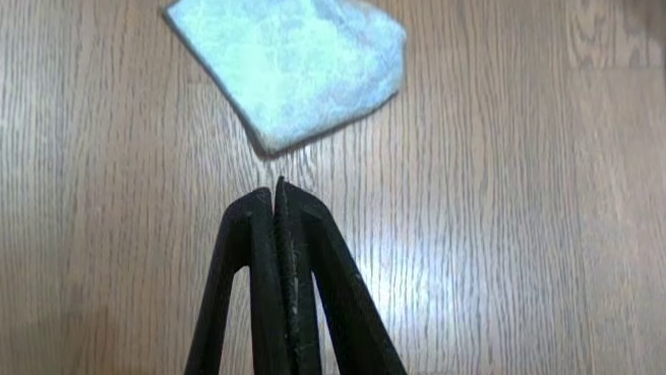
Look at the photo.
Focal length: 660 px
(1) Give me the range from the camera to pixel (193,250). Use cm.
Solution: roughly 61.7 cm
(2) Estimate how far from the lens pixel (610,249) is. Use cm.
Solution: roughly 67.6 cm
(3) Is it more than 80 cm from the camera to pixel (234,179)? Answer yes or no.
Solution: no
(4) Let me know the depth of pixel (649,168). Use cm.
Solution: roughly 70.3 cm
(5) Can you tell how far pixel (267,130) is from the camera in cm?
Solution: roughly 63.8 cm
